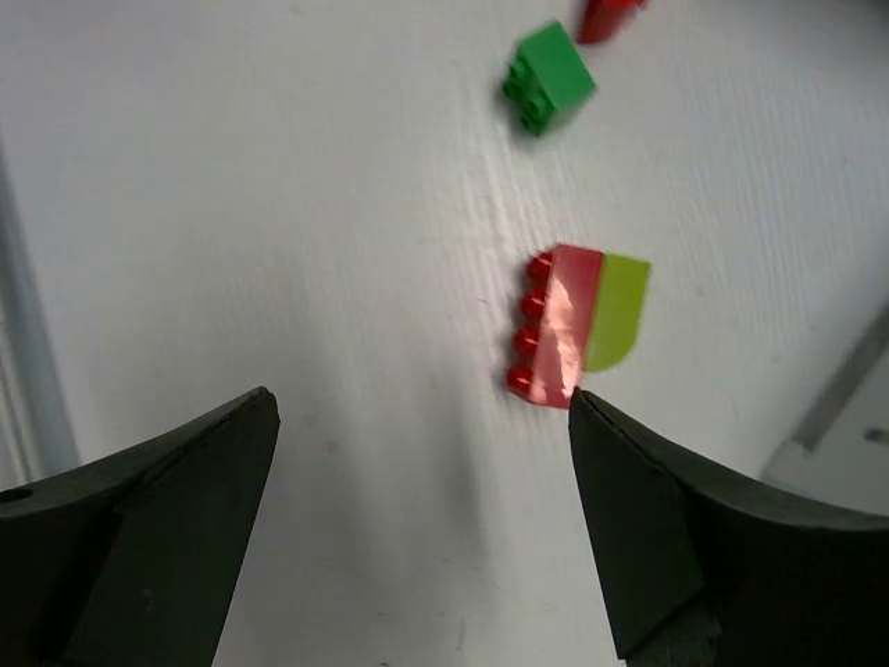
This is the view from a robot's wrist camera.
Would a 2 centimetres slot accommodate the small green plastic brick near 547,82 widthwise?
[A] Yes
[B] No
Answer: [B] No
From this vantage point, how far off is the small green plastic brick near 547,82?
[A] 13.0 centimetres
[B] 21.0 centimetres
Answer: [B] 21.0 centimetres
